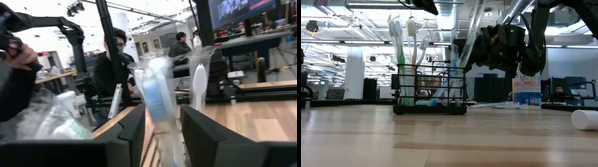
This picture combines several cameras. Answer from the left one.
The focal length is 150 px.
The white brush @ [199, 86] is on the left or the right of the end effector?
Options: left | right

right

